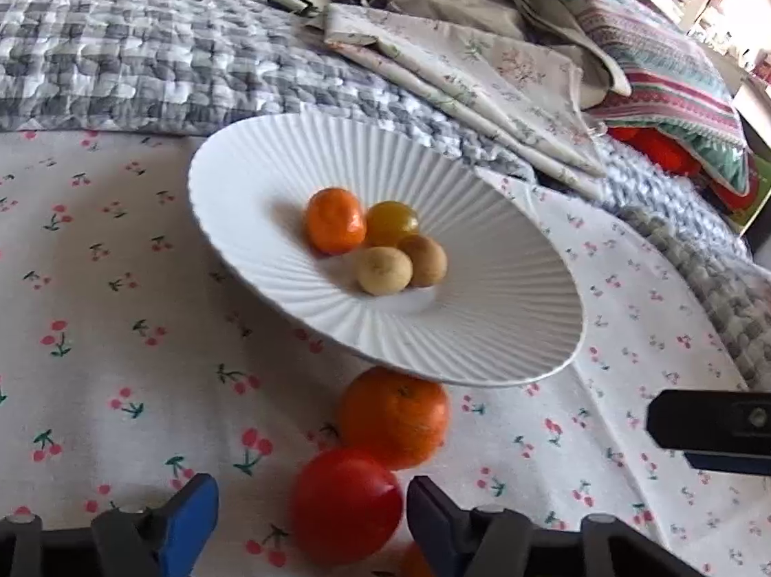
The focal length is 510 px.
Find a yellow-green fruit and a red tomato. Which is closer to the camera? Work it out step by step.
Yellow-green fruit: at (391, 224), depth ≈ 26.9 cm
Red tomato: at (345, 506), depth ≈ 15.3 cm
Depths: 15.3 < 26.9
Closer to the camera: red tomato
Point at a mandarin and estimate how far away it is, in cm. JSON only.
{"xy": [335, 220], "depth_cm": 24.5}
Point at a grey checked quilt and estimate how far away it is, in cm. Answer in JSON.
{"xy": [12, 54], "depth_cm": 24.5}
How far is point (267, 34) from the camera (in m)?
0.349
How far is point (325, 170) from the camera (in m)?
0.291
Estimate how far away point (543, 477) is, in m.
0.217
